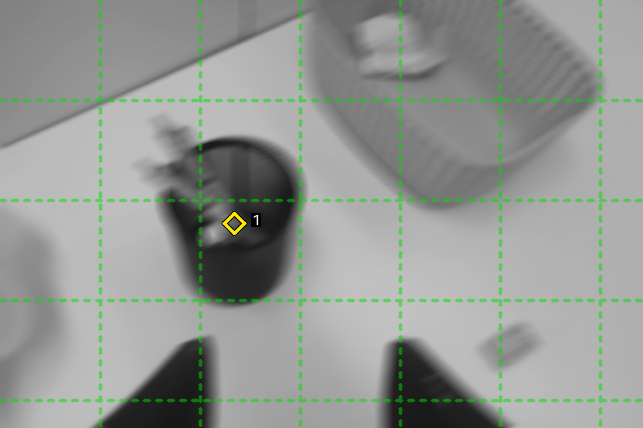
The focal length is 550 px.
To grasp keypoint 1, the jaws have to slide left.
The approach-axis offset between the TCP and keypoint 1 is nineteen centimetres.
